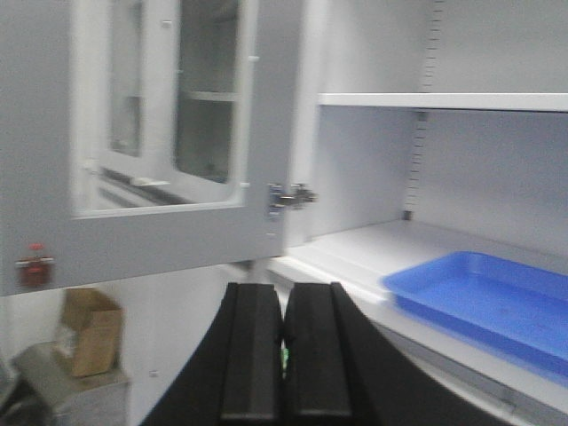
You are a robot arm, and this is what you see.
Work out how far point 348,88 is from the camera's viewpoint. (Unit: centimeters) Just the number.
84.4
Can you tell if point 383,165 is closer to the camera than point 339,58? Reply YES or NO.
NO.
Does point 388,396 appear closer to the camera than point 437,116 in this picture? Reply YES or NO.
YES.
Calculate the distance from point 75,103 to point 170,295. (Unit: centimeters) Just the number.
64.4
Which of point 170,295 and point 75,103 is the camera farther from?
point 170,295
Calculate the distance from point 383,165 to point 348,88. (Unit: centimeters) Just the number.
22.8
Estimate, in the real 3D scene, the distance from point 339,58 to point 388,396. (Unit: centimeters) Just the number.
80.5
